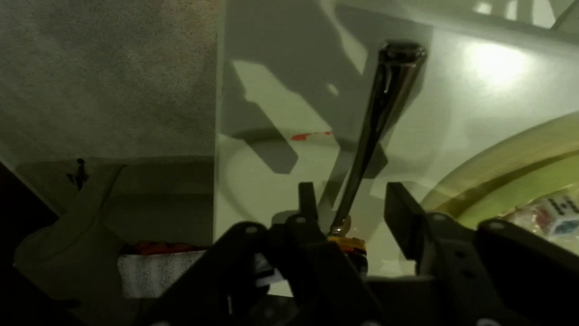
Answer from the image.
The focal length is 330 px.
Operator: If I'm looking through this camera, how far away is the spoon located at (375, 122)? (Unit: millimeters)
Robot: approx. 151 millimeters
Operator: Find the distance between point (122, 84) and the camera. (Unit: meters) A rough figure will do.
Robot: approx. 1.50 meters
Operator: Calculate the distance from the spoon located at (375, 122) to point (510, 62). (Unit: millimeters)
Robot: approx. 57 millimeters
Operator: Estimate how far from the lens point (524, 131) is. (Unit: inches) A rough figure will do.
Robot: approx. 6 inches
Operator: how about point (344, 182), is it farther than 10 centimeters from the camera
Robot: yes
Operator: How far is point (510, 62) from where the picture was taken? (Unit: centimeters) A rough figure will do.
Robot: approx. 13 centimeters
